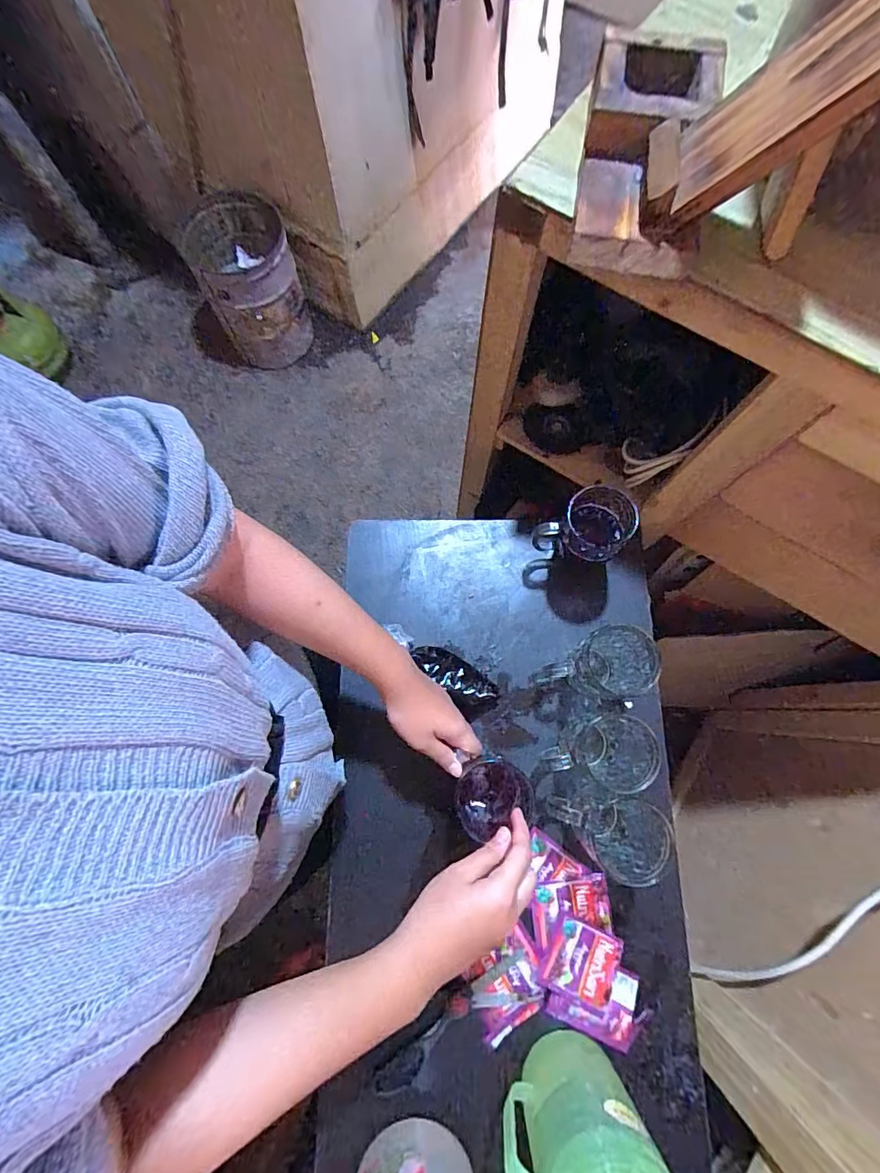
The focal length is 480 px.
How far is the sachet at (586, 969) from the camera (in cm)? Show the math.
Opposite edges: (548, 949), (615, 976)
True size ~ 7.7 cm
Size in the image = sqrt((615 - 548)**2 + (976 - 949)**2) = 72 px
Depth = focal length * true size / size in the image = 480 * 7.7 / 72 = 51.3 cm
